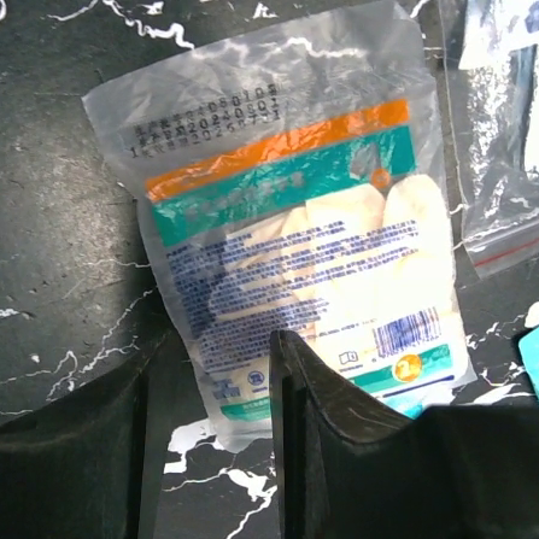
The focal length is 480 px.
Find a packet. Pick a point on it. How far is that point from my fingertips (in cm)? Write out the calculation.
Where the fingertips would meet: at (223, 337), depth ≈ 14.9 cm
Packet: at (276, 150), depth ≈ 13.6 cm
Forward = object depth - fingertip depth = 13.6 - 14.9 = -1.3 cm
Right of the fingertips ≈ 1.6 cm
Down from the fingertips ≈ -5.5 cm
Distance = √(forward² + right² + down²) = √((-1.3)² + 1.6² + (-5.5)²) = 5.9 cm
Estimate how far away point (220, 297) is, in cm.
14.6
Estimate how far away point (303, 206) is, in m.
0.139
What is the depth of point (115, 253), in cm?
14.9
